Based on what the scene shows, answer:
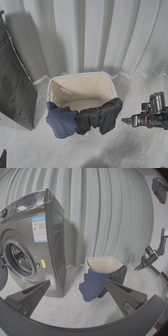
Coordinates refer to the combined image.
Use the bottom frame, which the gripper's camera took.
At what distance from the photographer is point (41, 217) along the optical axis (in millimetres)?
162

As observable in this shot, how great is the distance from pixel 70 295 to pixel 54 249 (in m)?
0.550

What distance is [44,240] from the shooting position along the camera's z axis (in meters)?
0.205

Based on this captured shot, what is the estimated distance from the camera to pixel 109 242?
918mm

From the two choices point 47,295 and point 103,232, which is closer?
point 47,295

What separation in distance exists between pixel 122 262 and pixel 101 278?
1.064 m

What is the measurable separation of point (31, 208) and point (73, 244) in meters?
0.669

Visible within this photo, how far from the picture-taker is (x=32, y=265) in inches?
9.83

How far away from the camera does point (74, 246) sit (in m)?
0.792

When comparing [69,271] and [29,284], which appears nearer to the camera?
[29,284]

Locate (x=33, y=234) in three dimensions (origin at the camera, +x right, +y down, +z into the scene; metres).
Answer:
(-0.217, -0.079, 0.182)

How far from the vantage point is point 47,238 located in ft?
0.672

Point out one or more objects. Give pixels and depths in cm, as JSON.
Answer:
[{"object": "washing machine", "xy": [56, 242], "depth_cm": 30.8}]

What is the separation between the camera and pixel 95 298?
47.6 centimetres

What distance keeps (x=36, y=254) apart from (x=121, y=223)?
1171mm

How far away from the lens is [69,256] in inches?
35.96

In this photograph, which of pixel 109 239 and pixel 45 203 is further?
pixel 109 239

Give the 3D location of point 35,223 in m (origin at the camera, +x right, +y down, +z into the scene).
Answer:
(-0.194, -0.119, 0.166)
